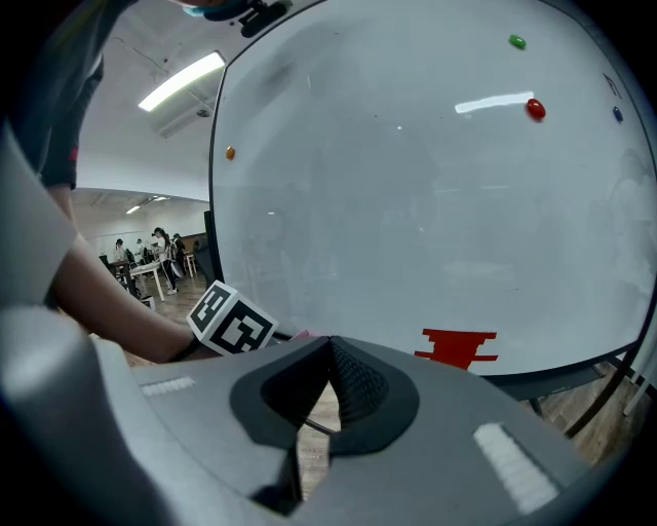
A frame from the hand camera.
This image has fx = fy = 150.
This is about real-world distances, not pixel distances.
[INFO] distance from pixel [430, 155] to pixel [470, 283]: 161 mm
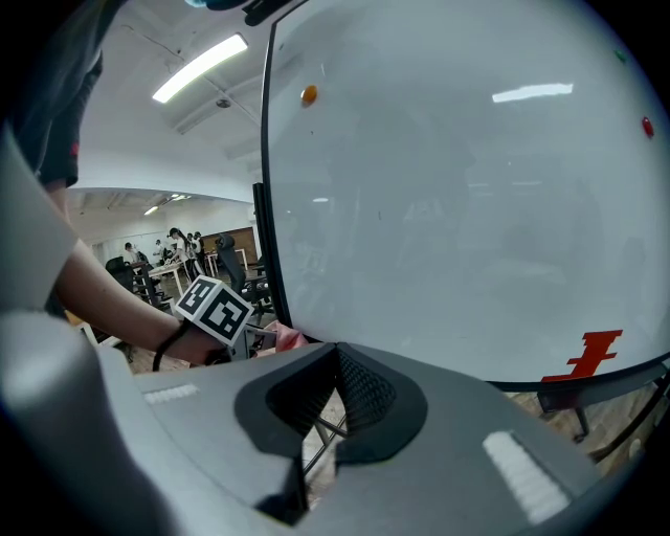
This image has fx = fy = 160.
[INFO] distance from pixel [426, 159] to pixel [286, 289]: 312 mm
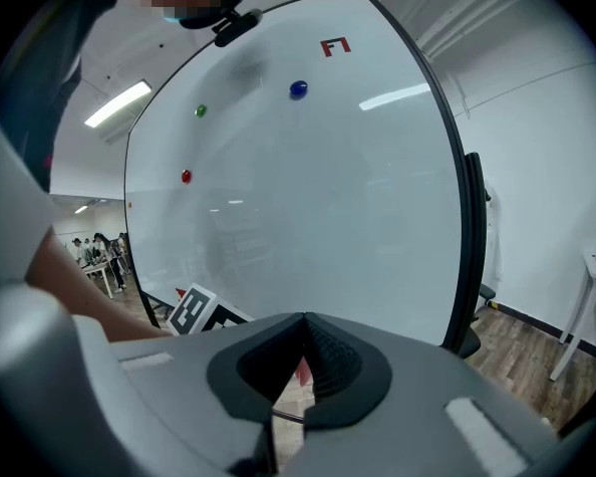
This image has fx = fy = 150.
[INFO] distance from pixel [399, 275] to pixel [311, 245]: 132 mm
